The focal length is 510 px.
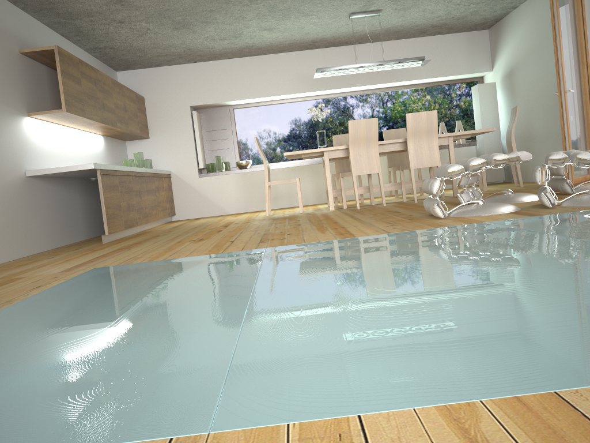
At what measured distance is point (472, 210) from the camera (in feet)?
12.4

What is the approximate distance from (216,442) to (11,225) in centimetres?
442

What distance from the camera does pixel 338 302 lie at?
1.64 metres

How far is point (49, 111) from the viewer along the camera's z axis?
5.06 meters

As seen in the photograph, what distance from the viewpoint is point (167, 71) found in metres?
8.10

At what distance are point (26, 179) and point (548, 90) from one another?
6187 mm

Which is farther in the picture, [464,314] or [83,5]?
[83,5]

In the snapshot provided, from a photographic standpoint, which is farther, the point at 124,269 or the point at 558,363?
the point at 124,269

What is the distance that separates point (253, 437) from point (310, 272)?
141 cm

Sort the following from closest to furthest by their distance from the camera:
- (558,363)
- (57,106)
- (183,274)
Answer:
1. (558,363)
2. (183,274)
3. (57,106)

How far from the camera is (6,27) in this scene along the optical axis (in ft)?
15.9

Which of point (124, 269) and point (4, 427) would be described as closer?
point (4, 427)

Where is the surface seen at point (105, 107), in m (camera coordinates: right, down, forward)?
(-2.31, -1.21, 6.25)

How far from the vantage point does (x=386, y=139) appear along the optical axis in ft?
25.3

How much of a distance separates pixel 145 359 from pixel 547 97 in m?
6.70

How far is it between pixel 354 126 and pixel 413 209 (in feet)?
4.48

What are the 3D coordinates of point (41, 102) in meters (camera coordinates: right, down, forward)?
(-2.67, -1.09, 5.38)

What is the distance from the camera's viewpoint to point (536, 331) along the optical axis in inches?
45.5

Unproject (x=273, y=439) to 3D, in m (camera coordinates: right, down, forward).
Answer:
(-0.03, 0.37, 0.81)

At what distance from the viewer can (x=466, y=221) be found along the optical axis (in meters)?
3.46

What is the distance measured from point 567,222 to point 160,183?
5820 mm

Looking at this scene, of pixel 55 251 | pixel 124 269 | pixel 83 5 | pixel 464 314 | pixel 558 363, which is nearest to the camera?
pixel 558 363

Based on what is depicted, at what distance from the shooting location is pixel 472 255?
218cm
